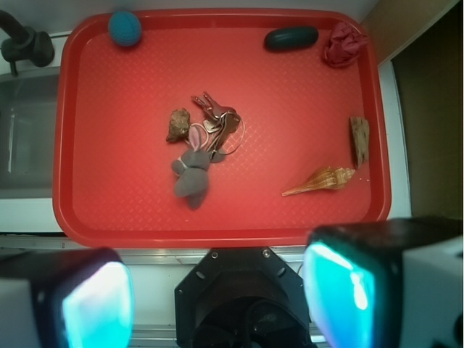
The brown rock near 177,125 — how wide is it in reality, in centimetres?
2cm
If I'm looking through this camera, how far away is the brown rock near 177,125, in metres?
0.27m
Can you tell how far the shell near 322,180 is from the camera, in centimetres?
28cm
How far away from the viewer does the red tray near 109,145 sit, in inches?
12in
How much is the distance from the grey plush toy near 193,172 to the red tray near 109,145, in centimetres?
12cm
